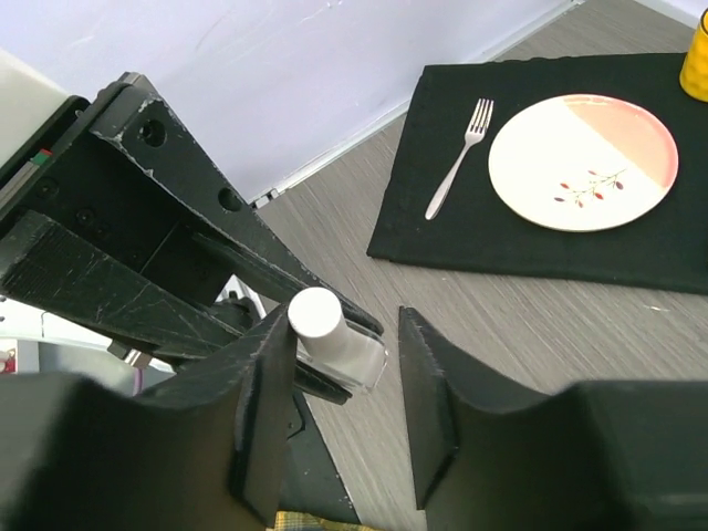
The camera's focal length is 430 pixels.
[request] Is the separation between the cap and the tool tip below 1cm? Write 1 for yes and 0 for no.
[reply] 0
